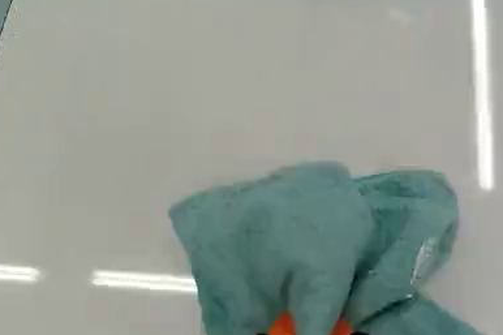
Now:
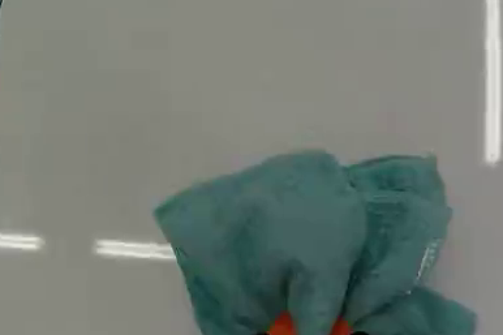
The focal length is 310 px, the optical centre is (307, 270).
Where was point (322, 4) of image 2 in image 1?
[304, 107]
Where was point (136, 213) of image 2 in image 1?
[110, 328]
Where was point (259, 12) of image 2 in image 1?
[241, 115]
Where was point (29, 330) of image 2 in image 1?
out of view
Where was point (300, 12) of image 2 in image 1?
[281, 115]
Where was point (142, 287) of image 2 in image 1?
out of view
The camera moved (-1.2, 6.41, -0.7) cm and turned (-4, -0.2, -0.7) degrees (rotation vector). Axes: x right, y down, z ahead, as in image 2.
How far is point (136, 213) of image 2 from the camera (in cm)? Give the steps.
In image 1: (110, 328)
Lens distortion: small
Without the rotation = (110, 328) rotated by (4, 0.2, 0.7) degrees = (113, 303)
Parallax in y = 303 - 213 = 90 px
Pixels from centre = 303 - 270 = 33 px
Depth = (focal length · move down - pixels from centre · move ahead) / parallax = (310 · 6.41 - 33 · (-0.7)) / 90 = (1987.1 - (-23.1)) / 90 = 2010.2 / 90 = 22.3 cm
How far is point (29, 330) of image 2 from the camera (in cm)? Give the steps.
In image 1: out of view, so can't triangulate
Estimated depth ≈ 21.1 cm
